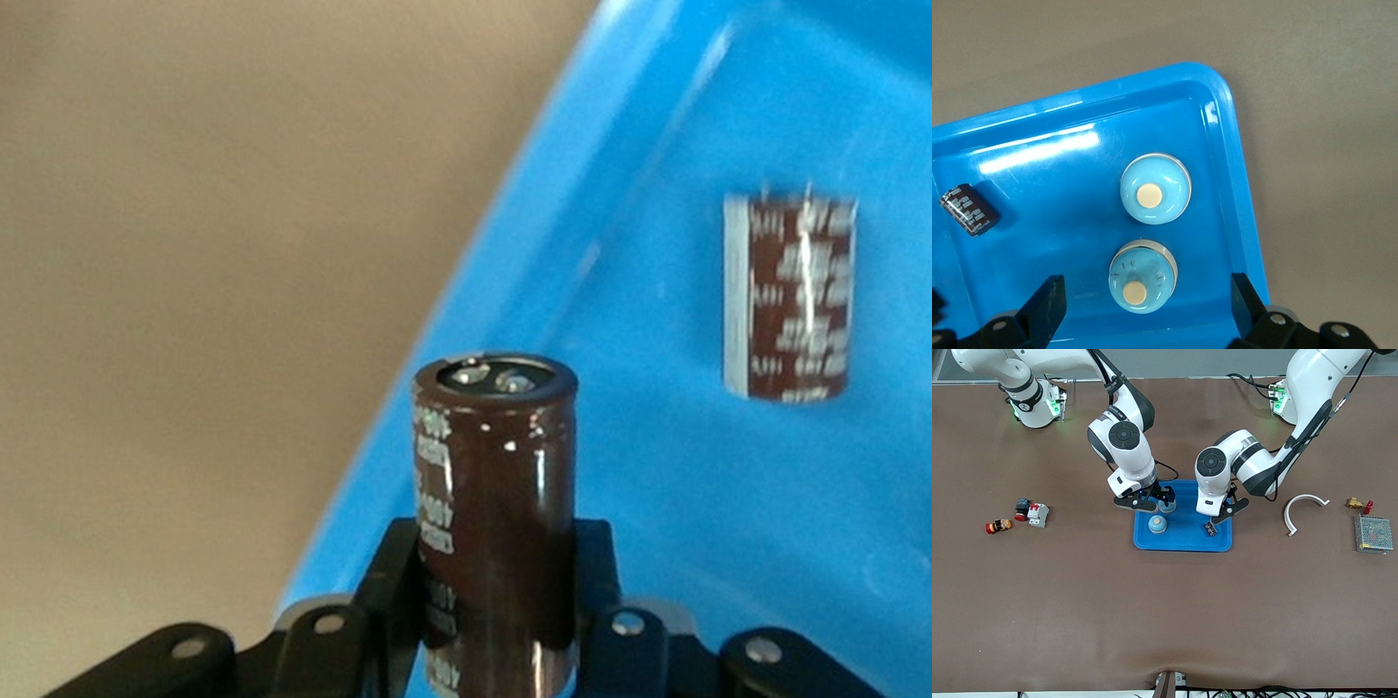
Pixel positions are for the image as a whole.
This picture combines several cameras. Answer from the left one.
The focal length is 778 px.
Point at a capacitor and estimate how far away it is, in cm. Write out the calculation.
Location: (495, 537)
Edges: (418, 534), (575, 534)
Apparent span = 575 - 418 = 157 px
Real span ≈ 2.8 cm
Depth = focal length × real span / apparent span = 778 × 2.8 / 157 = 13.9 cm
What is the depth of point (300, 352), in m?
0.240
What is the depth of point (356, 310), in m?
0.233
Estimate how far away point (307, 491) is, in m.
0.248
